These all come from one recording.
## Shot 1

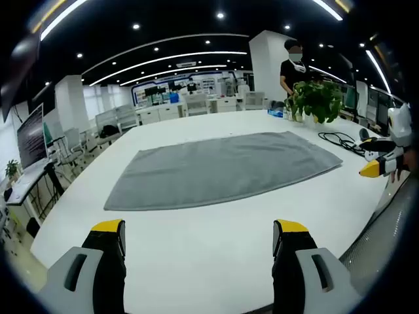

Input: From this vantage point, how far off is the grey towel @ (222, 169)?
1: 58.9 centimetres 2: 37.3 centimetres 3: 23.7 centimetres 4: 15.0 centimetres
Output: 2
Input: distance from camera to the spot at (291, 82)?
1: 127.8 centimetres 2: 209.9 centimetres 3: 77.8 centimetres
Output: 1
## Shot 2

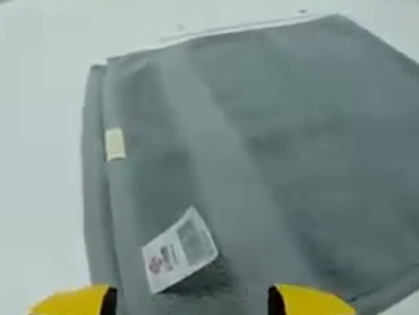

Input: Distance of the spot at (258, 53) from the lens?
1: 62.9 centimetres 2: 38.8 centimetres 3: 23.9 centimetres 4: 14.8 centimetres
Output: 2
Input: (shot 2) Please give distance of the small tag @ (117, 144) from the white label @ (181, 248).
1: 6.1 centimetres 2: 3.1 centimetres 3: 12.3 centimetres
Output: 3
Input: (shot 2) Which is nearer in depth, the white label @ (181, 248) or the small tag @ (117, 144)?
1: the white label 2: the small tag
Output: 1
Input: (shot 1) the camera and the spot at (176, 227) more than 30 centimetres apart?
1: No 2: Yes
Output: 1
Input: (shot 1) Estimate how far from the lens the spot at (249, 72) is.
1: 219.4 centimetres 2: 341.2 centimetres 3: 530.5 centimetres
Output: 3
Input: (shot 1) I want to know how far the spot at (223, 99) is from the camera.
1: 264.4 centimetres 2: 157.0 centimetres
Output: 1
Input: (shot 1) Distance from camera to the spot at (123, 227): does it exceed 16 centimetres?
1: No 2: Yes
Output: 1
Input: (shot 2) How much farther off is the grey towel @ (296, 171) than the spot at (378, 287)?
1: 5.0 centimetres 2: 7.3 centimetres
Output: 2
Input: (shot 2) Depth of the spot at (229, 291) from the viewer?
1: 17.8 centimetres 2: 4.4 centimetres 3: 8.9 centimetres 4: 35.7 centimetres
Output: 1
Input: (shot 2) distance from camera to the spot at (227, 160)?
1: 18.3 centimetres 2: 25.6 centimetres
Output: 2
